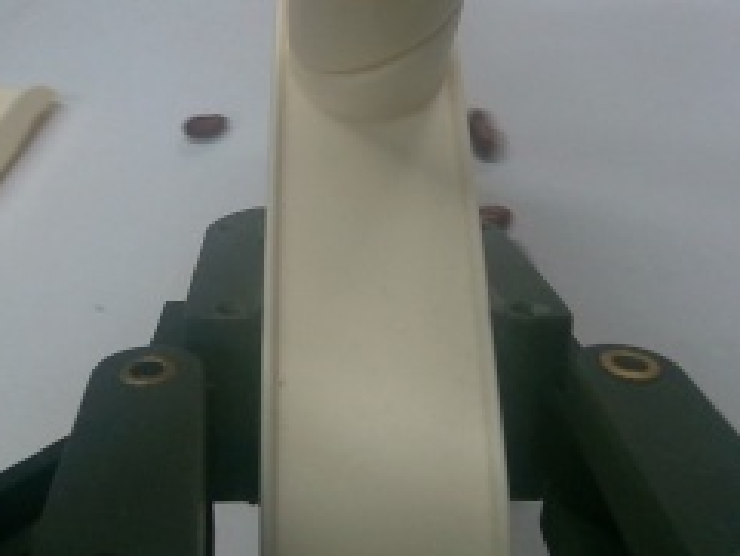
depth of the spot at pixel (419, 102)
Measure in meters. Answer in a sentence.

The spot at pixel (419, 102) sits 0.093 meters from the camera.

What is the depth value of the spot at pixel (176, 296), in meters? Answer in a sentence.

The camera sees the spot at pixel (176, 296) at a depth of 0.200 meters.

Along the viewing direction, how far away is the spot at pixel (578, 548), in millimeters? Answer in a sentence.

The spot at pixel (578, 548) appears at a camera distance of 75 millimeters.

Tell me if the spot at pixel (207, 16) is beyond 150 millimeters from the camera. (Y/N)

Y

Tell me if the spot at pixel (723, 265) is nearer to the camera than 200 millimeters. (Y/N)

Y

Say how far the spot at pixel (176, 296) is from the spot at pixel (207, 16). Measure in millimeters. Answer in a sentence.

The spot at pixel (176, 296) and the spot at pixel (207, 16) sit about 139 millimeters from each other.

